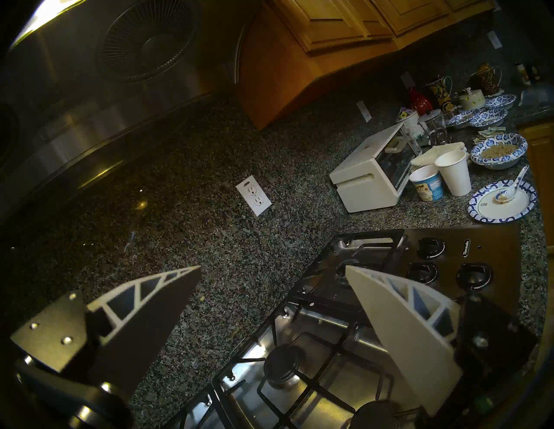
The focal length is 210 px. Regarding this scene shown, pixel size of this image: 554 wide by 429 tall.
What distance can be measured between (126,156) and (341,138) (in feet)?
2.648

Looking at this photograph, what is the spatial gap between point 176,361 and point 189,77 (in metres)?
0.719

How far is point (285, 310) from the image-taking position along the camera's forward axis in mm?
552

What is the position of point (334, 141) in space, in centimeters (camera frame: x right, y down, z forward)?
(25.5, -30.0, 87.3)

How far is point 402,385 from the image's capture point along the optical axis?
0.836ft

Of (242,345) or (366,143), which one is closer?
(242,345)

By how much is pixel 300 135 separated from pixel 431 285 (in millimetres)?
629

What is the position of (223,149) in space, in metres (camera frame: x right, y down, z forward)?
(-0.149, -0.186, 0.612)

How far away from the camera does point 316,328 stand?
451 millimetres

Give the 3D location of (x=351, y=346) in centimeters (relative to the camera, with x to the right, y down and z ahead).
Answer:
(14.6, 24.9, 36.5)

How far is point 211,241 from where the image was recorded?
0.563 m

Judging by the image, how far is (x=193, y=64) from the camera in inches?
18.02

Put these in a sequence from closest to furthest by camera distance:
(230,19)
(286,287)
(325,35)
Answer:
(230,19), (325,35), (286,287)

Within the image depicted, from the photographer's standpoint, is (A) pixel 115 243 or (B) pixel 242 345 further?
(B) pixel 242 345

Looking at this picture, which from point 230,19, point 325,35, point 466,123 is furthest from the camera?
point 466,123

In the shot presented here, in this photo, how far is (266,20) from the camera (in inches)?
17.31

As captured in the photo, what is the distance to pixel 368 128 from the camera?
1030 mm

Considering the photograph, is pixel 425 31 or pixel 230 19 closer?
pixel 230 19

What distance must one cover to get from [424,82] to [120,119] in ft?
5.549

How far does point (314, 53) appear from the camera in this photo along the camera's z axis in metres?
0.460

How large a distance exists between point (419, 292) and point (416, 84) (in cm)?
173.9

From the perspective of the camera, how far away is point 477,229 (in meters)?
0.379

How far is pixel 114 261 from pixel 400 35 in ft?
4.391
